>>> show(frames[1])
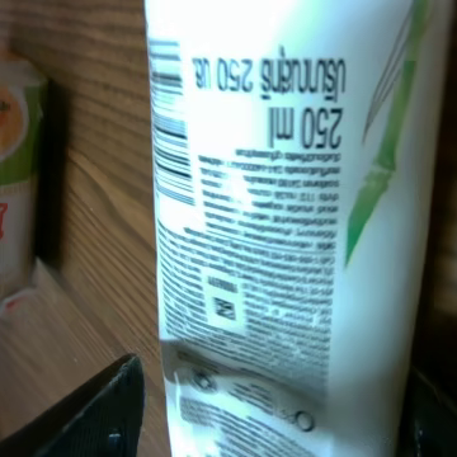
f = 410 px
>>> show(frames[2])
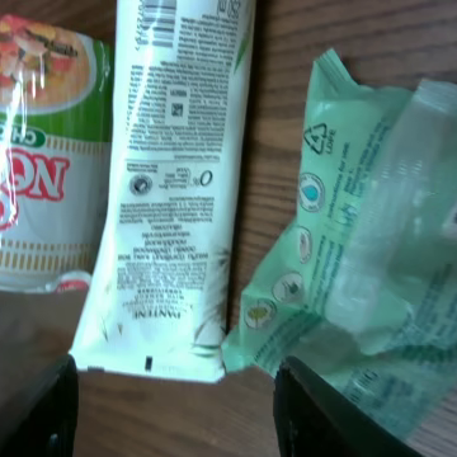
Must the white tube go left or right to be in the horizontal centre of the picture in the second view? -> Right.
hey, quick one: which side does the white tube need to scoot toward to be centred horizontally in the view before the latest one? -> Left.
